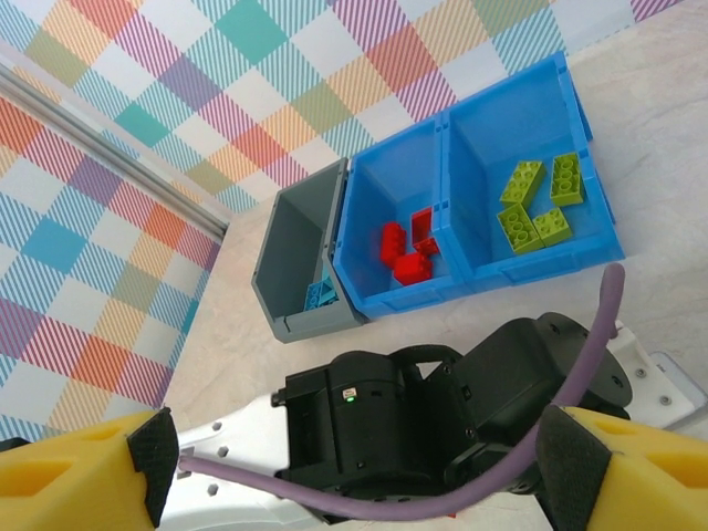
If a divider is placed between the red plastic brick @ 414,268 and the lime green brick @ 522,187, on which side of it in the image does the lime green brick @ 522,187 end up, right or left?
right
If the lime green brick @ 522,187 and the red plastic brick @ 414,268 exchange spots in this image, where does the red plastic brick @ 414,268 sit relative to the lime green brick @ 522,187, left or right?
right
